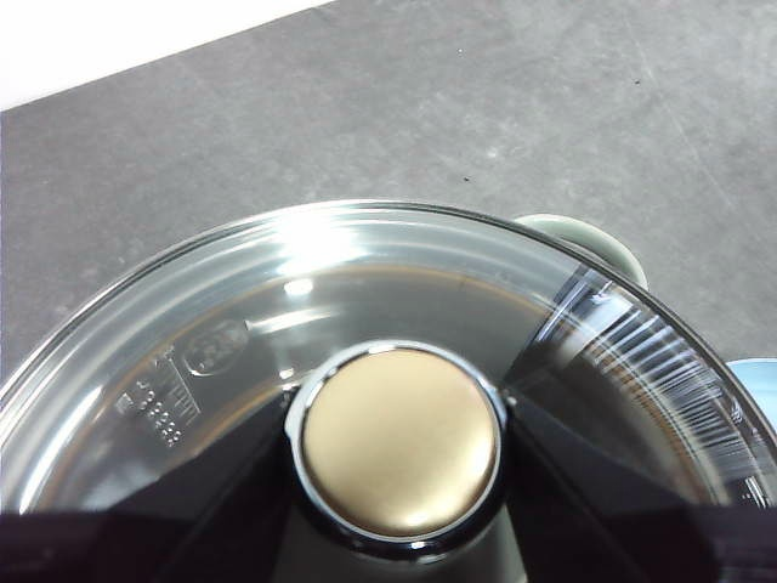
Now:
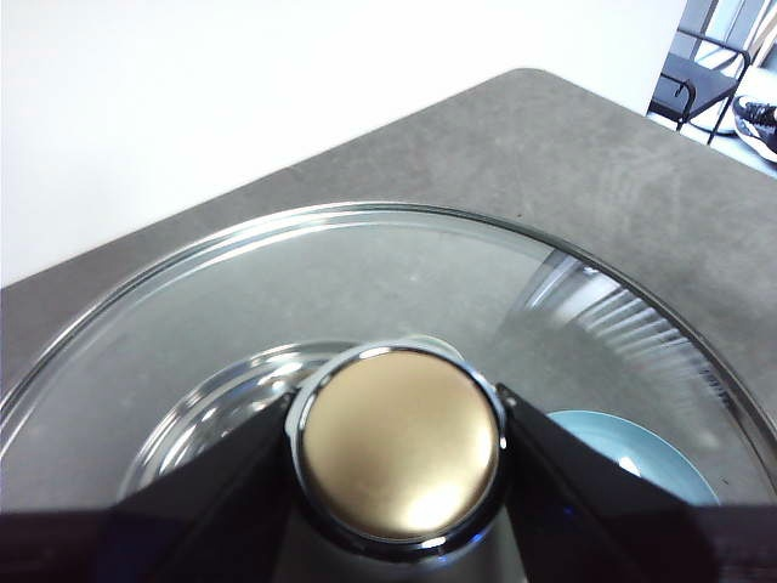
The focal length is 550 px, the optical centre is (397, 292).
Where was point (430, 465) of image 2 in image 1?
moved
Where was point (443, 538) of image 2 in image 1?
moved
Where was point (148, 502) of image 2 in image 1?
on the gripper
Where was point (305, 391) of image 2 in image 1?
moved
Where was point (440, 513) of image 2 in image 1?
moved
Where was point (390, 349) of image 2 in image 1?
moved
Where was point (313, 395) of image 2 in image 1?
moved
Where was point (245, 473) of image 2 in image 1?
on the gripper
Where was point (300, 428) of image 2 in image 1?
moved
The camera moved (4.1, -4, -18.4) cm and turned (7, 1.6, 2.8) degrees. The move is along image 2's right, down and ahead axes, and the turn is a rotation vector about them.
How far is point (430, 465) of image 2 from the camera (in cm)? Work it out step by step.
Same point in image 1: it moved, so can't triangulate
Depth ≈ 9.7 cm
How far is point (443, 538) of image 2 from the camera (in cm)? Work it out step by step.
Same point in image 1: it moved, so can't triangulate
Depth ≈ 9.1 cm
